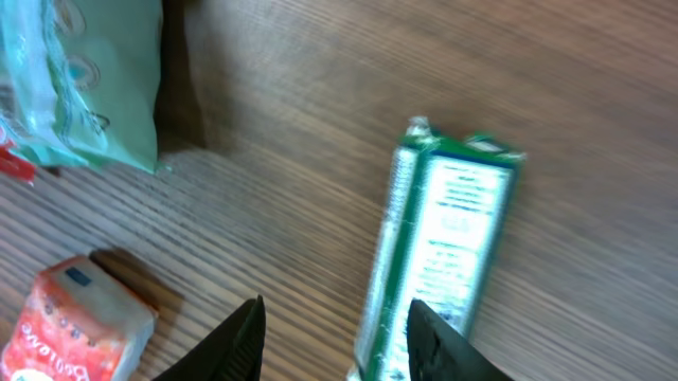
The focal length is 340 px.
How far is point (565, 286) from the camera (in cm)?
13.0
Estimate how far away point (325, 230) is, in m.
0.15
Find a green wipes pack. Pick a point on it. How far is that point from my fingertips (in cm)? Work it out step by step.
Where the fingertips would meet: pixel (334, 315), depth ≈ 9.5 cm
Green wipes pack: pixel (452, 176), depth ≈ 10.4 cm
Forward = object depth − fingertip depth = 10.4 − 9.5 = 0.9 cm
Right of the fingertips ≈ 3.6 cm
Down from the fingertips ≈ -3.9 cm
Total distance = √(forward² + right² + down²) = √(0.9² + 3.6² + (-3.9)²) = 5.4 cm
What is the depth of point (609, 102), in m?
0.12
